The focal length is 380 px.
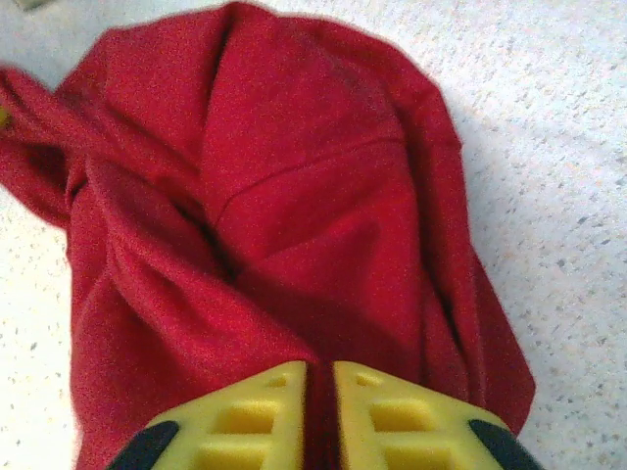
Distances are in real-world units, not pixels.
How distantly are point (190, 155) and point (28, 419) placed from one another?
170 mm

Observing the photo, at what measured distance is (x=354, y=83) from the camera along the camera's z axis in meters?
0.181

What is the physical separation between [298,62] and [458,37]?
0.205 metres

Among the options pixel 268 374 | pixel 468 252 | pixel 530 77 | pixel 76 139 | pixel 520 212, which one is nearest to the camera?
pixel 268 374

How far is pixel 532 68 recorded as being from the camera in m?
0.278

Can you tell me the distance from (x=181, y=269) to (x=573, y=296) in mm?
190

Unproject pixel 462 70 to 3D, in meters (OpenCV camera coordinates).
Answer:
(0.112, -0.127, 0.287)

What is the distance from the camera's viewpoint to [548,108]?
0.257m

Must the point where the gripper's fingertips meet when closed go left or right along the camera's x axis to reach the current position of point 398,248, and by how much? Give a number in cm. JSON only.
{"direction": "right", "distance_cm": 2.8}

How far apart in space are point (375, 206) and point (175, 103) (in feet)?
0.333

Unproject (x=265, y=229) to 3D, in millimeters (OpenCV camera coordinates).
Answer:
(-18, -3, 140)

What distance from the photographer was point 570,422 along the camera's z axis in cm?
16.7

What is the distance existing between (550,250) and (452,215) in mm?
81

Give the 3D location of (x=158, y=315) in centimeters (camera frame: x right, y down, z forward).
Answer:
(-4.8, 2.3, 11.6)

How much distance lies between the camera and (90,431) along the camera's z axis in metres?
0.112

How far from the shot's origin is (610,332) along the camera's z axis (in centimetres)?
18.3

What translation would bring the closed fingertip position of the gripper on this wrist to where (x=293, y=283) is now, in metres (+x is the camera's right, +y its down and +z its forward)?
(-0.008, -0.020, 0.033)

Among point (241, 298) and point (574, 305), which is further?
point (574, 305)

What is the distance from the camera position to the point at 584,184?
224 mm

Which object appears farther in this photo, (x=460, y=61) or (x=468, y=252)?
(x=460, y=61)

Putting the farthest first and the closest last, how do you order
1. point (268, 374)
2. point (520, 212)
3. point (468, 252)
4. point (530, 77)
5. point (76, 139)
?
point (530, 77), point (520, 212), point (76, 139), point (468, 252), point (268, 374)

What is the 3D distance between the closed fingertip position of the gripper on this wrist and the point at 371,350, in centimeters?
2.9

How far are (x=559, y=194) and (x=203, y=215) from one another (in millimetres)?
201

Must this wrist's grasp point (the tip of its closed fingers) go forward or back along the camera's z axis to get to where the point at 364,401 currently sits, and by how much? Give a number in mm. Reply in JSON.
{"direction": "back", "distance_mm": 24}

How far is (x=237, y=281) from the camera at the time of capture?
0.133 meters

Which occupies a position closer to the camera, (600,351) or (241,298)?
(241,298)

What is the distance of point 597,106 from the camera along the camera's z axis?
9.88 inches
